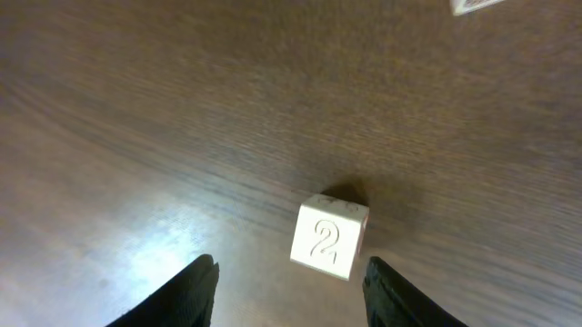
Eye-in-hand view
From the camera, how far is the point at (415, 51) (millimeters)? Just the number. 148
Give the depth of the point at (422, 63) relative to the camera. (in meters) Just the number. 0.147
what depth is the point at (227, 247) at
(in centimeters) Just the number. 19.9
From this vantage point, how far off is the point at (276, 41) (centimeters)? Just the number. 17.5
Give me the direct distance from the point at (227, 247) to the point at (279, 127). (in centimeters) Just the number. 8.8
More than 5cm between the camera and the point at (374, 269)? Yep
